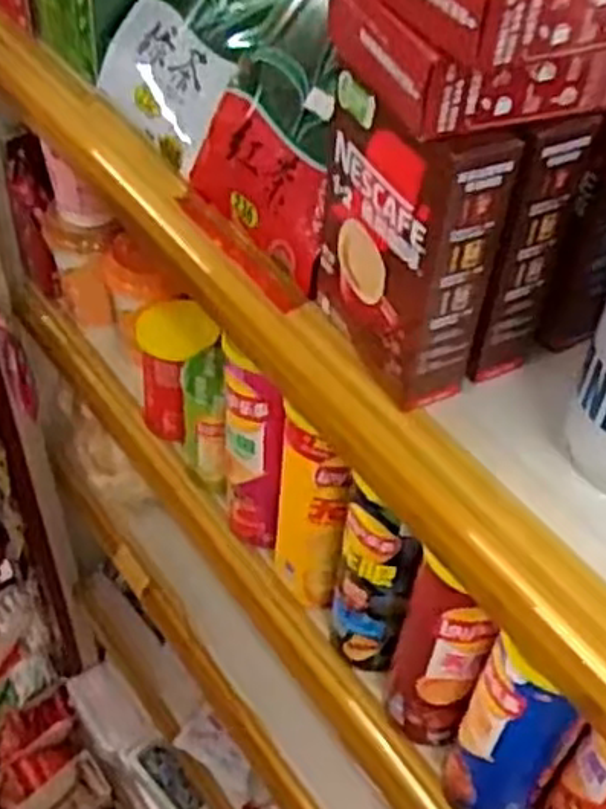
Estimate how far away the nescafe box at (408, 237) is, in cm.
47.3
